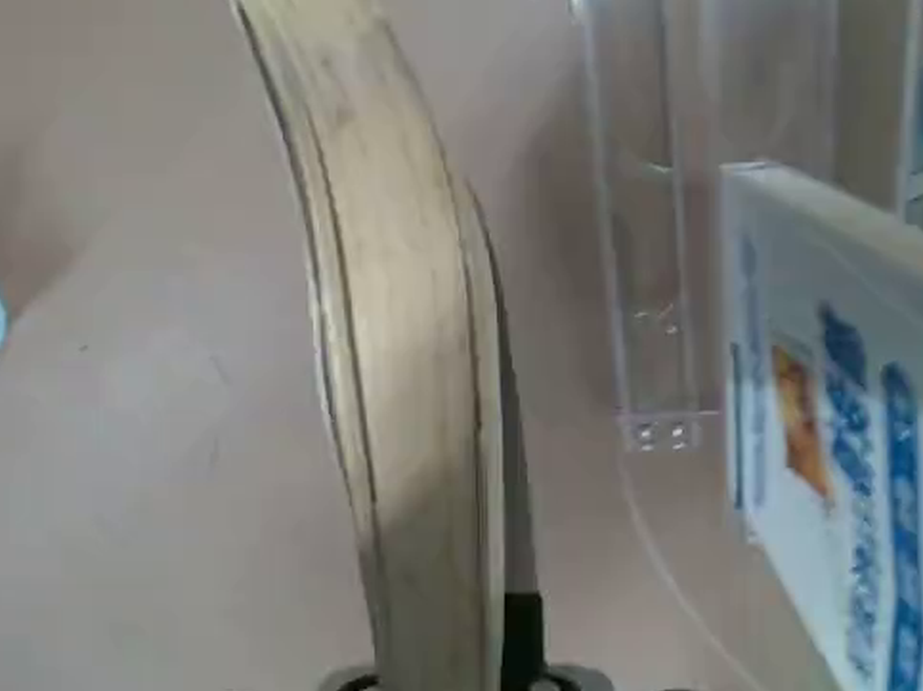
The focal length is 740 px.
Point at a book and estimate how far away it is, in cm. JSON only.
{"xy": [407, 355], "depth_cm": 9.2}
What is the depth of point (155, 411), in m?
0.514
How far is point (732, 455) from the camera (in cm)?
35.9
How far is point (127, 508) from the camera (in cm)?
56.3
